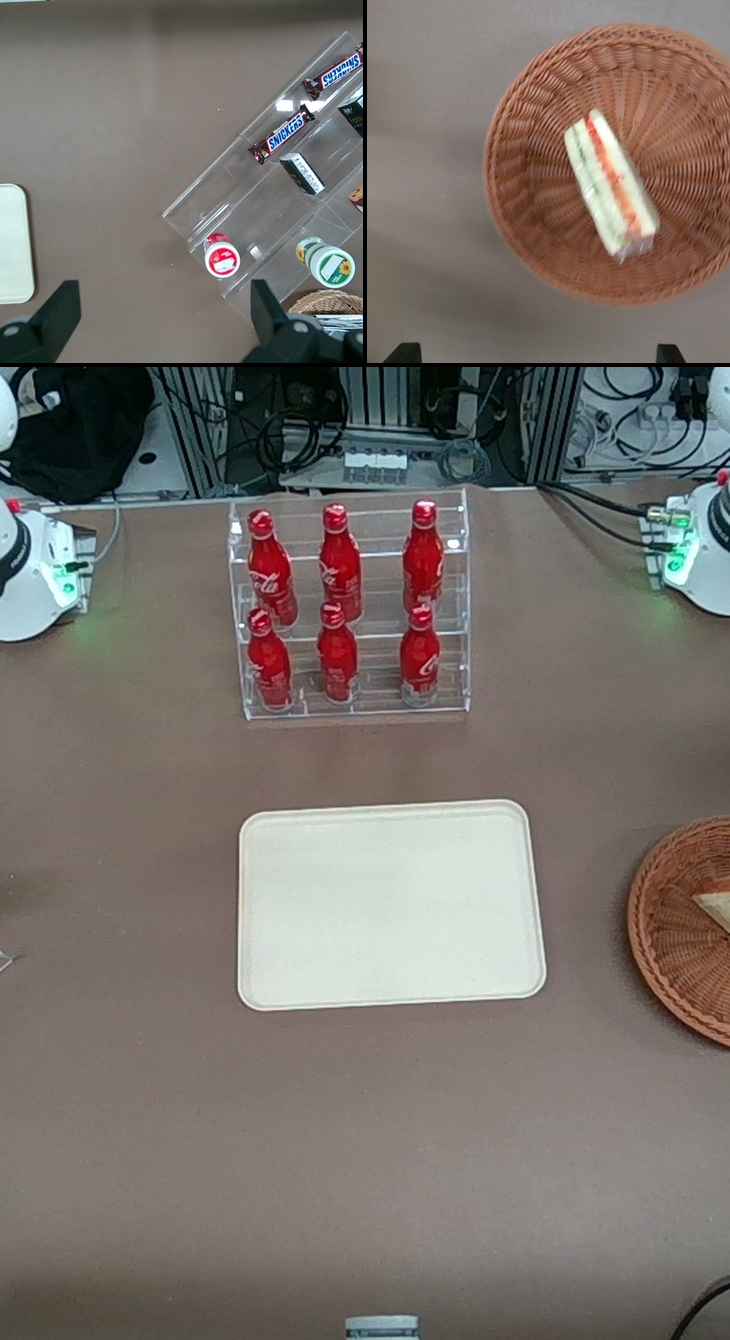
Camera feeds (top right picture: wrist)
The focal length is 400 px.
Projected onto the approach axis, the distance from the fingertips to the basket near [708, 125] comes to 278mm.
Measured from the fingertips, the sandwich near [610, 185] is 228mm away.
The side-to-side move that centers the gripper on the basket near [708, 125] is 159mm to the right.
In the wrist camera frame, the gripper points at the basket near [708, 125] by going up.
